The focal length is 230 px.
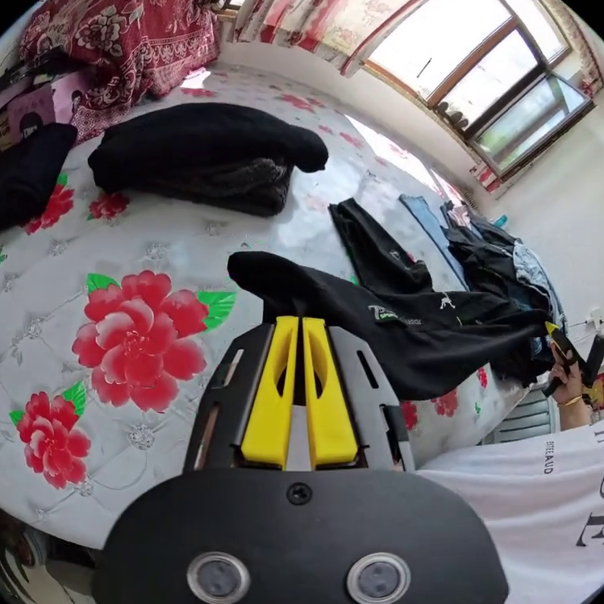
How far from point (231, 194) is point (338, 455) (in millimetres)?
506

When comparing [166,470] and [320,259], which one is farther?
[320,259]

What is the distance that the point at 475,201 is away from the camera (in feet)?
6.817

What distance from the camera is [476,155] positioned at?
172.8 centimetres

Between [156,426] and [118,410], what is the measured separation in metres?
0.061

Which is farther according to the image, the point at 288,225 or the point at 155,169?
the point at 288,225

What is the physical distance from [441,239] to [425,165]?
1.269 metres

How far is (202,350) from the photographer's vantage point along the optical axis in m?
0.331

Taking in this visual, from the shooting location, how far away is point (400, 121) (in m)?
1.520

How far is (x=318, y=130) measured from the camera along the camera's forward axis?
95.6 cm

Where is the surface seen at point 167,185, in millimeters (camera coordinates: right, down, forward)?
(-289, -256, 406)

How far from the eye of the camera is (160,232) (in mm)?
383

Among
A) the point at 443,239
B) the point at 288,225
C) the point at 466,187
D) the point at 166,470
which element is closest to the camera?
the point at 166,470

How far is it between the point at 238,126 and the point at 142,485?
67.0 cm

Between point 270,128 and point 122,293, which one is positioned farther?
point 270,128

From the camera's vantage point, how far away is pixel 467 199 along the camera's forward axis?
2027 millimetres

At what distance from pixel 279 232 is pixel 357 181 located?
0.529 metres

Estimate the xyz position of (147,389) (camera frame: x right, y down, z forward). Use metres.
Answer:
(-0.227, 0.124, 0.269)

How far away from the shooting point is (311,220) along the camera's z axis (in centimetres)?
58.6

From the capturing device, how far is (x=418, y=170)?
1.443m

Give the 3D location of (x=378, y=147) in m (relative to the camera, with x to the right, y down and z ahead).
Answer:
(0.495, -1.021, 1.250)

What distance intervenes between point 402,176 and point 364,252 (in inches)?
36.58

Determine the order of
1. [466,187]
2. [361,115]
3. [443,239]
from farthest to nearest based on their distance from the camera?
1. [466,187]
2. [361,115]
3. [443,239]
